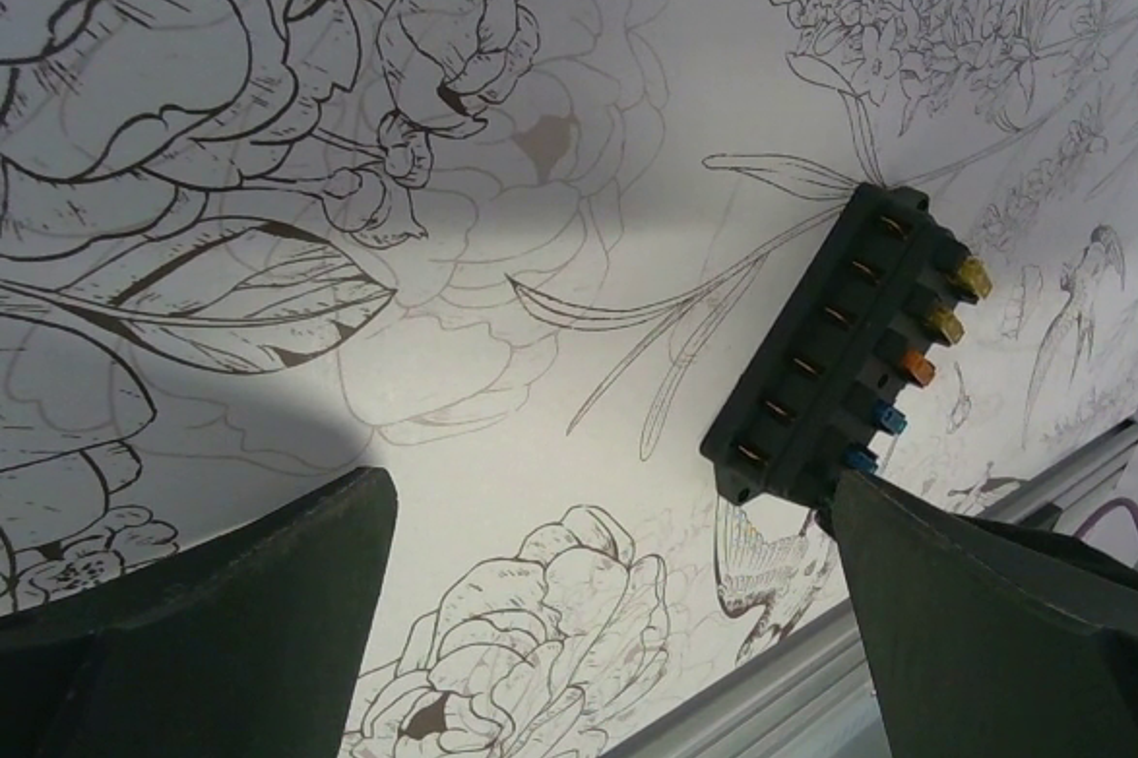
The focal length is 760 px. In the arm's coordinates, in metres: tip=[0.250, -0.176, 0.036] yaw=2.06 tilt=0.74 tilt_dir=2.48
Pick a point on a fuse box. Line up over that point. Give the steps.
Fuse box: pixel (822, 361)
Going straight down, the gripper lands at: (499, 408)
Gap right in the picture ≈ 0.096 m
Gap up in the picture ≈ -0.017 m (as if seen from straight overhead; perspective puts the point's pixel above the landing spot)
Picture right, in the arm's axes = (cos(yaw), sin(yaw)) = (cos(2.06), sin(2.06)) = (-0.470, 0.883)
Picture up, in the arm's axes = (-sin(yaw), cos(yaw)) = (-0.883, -0.470)
Move = gap right × picture right + gap up × picture up = 0.096 × (-0.470, 0.883) + (-0.017) × (-0.883, -0.470) = (-0.030, 0.093) m
Goal = tip + move = (0.250, -0.176) + (-0.030, 0.093) = (0.220, -0.083) m
Length of the move = √((-0.030)² + 0.093²) = 0.098 m
Lined up before moving (within 0.02 m)? 0.098 ≥ 0.02, so no
